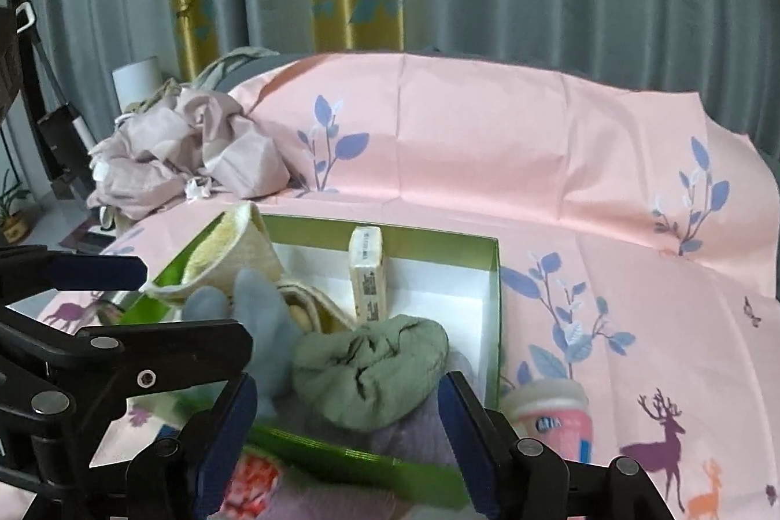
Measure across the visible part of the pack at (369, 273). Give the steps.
Physical size ~ 2.6 cm
Edges: (350, 275), (385, 273)
Size in pixels = sqrt((385 - 350)**2 + (275 - 273)**2) = 35 px
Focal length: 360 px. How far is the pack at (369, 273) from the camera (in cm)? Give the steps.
Distance = focal length * physical size / size in pixels = 360 * 2.6 / 35 = 26.7 cm
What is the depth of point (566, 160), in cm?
40.0
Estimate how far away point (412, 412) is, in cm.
20.0
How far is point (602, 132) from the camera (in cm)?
37.0
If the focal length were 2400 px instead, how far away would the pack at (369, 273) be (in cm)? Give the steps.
Distance = focal length * physical size / size in pixels = 2400 * 2.6 / 35 = 178.3 cm
